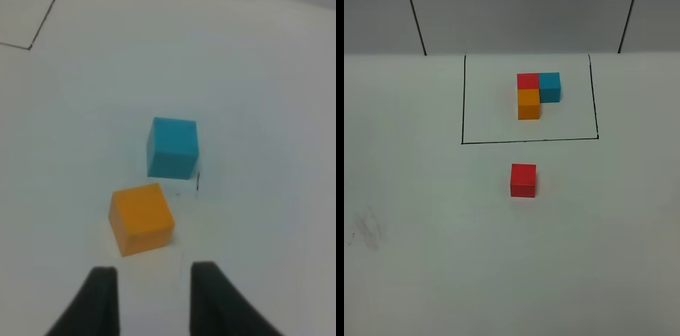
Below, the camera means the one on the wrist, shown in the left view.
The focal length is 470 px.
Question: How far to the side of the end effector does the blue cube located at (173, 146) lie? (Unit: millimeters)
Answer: right: 34 millimeters

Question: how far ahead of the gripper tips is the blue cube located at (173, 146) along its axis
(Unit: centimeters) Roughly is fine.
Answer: ~29 centimeters

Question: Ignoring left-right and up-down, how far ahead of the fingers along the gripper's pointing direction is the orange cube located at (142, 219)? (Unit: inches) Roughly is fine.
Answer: ~9 inches

